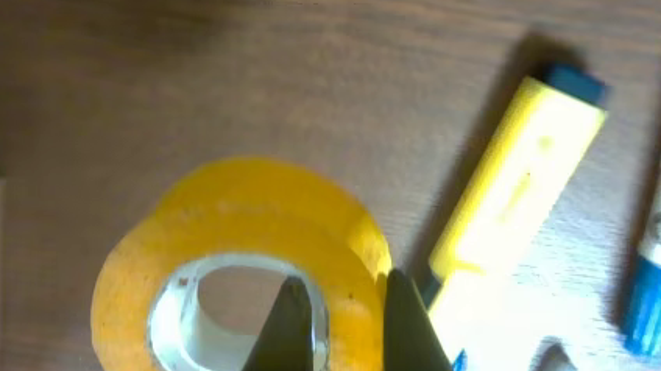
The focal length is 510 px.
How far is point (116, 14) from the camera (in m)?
0.16
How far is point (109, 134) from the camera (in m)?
0.18
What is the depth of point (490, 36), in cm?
16.6
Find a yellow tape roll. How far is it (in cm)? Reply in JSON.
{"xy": [253, 212], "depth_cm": 8.5}
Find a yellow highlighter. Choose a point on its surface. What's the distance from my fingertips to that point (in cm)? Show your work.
Where the fingertips would meet: pixel (349, 300), depth ≈ 9.5 cm
Yellow highlighter: pixel (554, 117), depth ≈ 15.8 cm
Ahead = object depth - fingertip depth = 15.8 - 9.5 = 6.3 cm
Right of the fingertips ≈ 6.4 cm
Down from the fingertips ≈ -3.4 cm
Total distance = √(ahead² + right² + down²) = √(6.3² + 6.4² + (-3.4)²) = 9.6 cm
